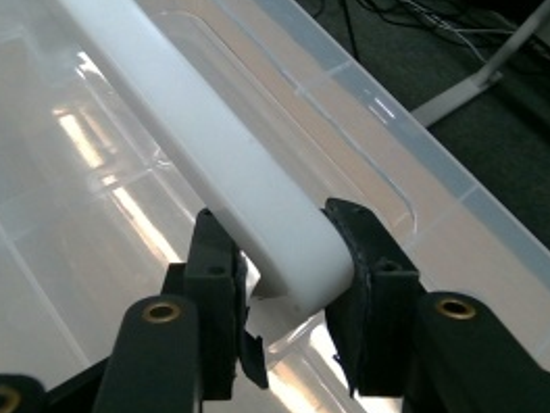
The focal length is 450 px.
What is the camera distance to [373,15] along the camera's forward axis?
1641 millimetres

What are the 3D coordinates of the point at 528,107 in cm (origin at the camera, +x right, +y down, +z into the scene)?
(87.7, -34.5, 162.8)

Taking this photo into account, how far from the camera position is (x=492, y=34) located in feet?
5.726

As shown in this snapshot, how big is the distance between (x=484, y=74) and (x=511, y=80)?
22.6 centimetres

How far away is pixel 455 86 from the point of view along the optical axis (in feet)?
4.988

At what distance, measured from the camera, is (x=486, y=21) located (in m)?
1.800

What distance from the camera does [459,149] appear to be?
142.6cm

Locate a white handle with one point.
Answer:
[221,151]

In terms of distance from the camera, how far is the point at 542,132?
1584 mm

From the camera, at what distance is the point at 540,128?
1592 millimetres

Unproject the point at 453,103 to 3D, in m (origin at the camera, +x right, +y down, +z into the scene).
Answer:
(0.564, -0.329, 1.479)

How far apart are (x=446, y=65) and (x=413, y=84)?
7.78 inches

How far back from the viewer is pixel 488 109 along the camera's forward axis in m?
1.560

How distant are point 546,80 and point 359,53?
0.764 metres
